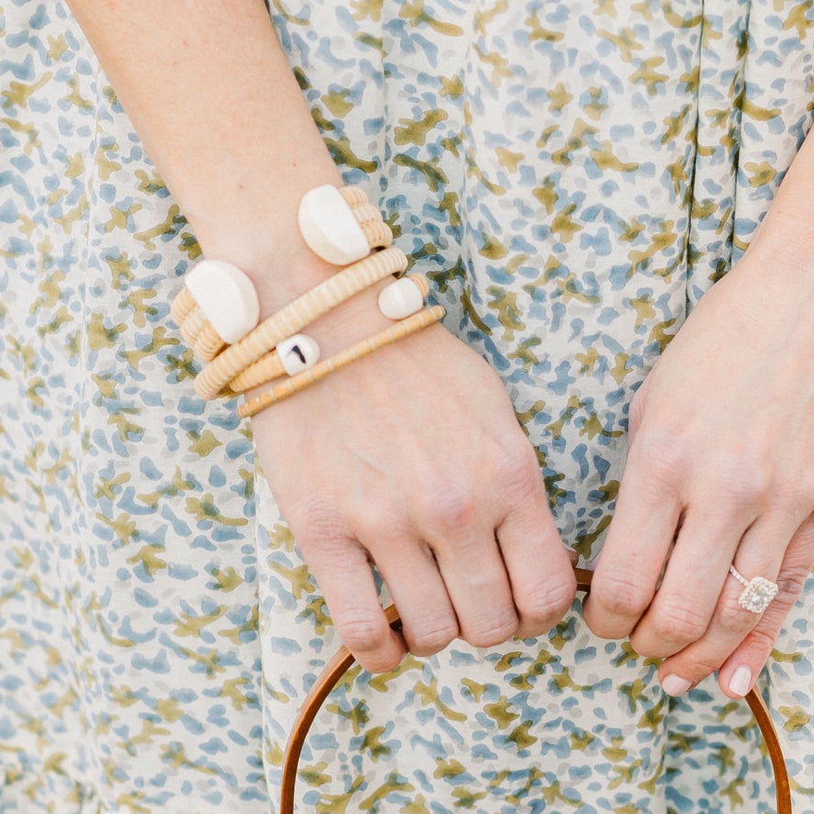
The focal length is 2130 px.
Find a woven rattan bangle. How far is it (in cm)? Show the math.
Location: (298, 316)
Edges: (194, 388), (401, 249)
Size in the image = sqrt((401 - 194)^2 + (388 - 249)^2) = 249 px
Physical size: about 6.7 cm
Distance from the camera = focal length * physical size / size in the image = 2130 * 6.7 / 249 = 57.3 cm
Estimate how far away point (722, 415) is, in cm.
58.9
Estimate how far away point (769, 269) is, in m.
0.597
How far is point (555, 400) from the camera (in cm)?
62.8
